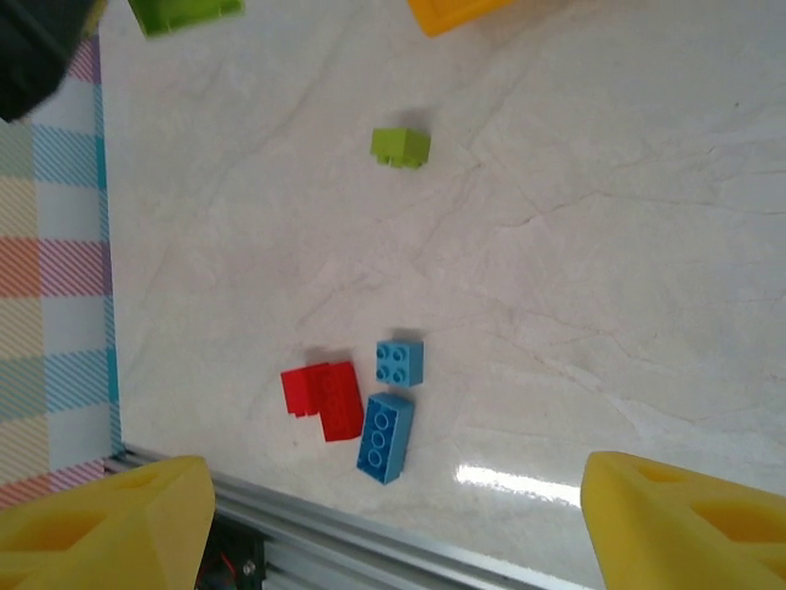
Q: What horizontal-and-vertical displacement aligns the gripper with the green lego at <399, 148>?
A: 0.6 centimetres to the right, 1.6 centimetres up
Q: teleop check: sideways distance from claw to the red lego at <301, 381>?
(A) 7.7 centimetres to the left (B) 7.7 centimetres to the right
A: (A)
Q: how far the blue lego at <388, 412> from gripper fingers
(A) 18.1 centimetres (B) 28.8 centimetres (C) 45.8 centimetres
A: (B)
